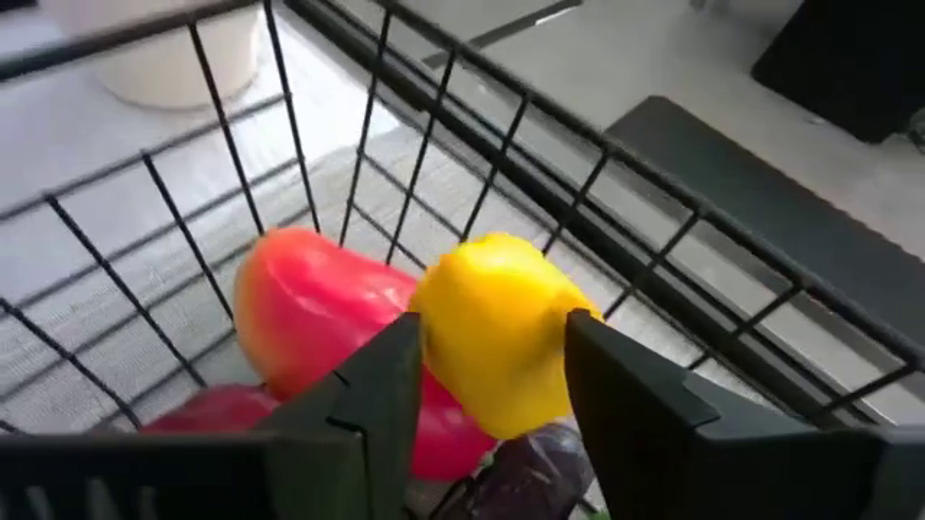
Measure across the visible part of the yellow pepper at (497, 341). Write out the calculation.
Physical size ≈ 4.0 cm
Opposite edges: (447, 389), (567, 277)
Apparent size = √((567 - 447)² + (389 - 277)²) = 164 px
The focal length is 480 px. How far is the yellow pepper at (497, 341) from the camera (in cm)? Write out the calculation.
Distance = focal length × physical size / apparent size = 480 × 4.0 / 164 = 11.7 cm
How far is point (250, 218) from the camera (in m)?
0.236
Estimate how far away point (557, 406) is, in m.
0.118
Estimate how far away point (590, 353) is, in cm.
9.0
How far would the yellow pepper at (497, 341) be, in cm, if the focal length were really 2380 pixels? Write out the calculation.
Distance = focal length × physical size / apparent size = 2380 × 4.0 / 164 = 58.0 cm
